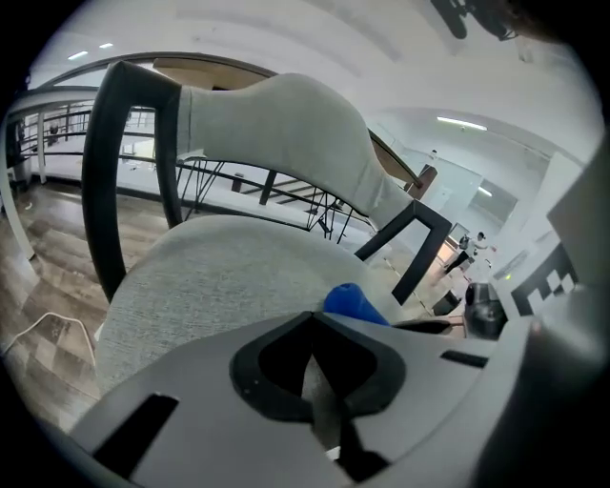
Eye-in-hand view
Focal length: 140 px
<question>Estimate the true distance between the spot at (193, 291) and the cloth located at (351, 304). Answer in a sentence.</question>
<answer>My estimate is 15.4cm.</answer>
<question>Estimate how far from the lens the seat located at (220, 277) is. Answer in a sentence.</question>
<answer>It's about 14.2cm away.</answer>
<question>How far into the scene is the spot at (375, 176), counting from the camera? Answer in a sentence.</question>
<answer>The spot at (375, 176) sits about 33.9cm away.</answer>
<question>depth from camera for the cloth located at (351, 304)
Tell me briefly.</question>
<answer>Estimated at 13.2cm.</answer>
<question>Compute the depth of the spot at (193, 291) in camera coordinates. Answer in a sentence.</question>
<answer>Its depth is about 11.4cm.</answer>
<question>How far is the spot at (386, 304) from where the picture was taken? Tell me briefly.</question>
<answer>Somewhere near 22.5cm.</answer>
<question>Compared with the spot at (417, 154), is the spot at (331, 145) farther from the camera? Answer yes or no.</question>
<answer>No</answer>
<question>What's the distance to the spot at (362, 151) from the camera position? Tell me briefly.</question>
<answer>Close to 33.4cm.</answer>
